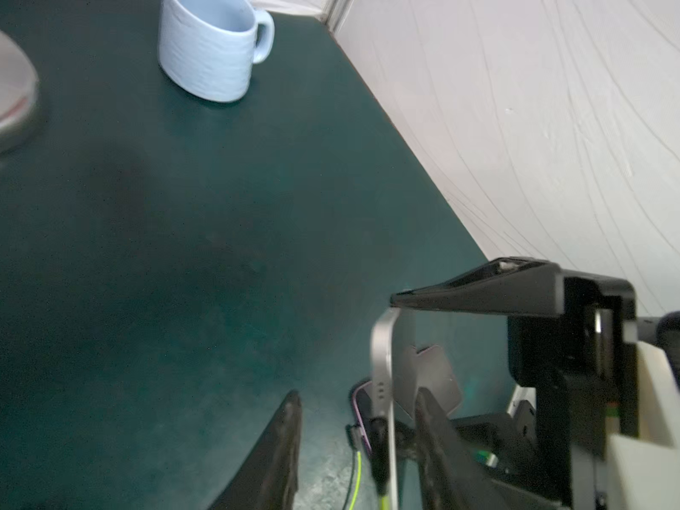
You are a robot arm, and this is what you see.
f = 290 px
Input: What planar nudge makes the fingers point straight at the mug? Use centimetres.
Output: Approximately 15.6cm left and 12.9cm up.
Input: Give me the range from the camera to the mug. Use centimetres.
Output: 30.3cm, roughly.
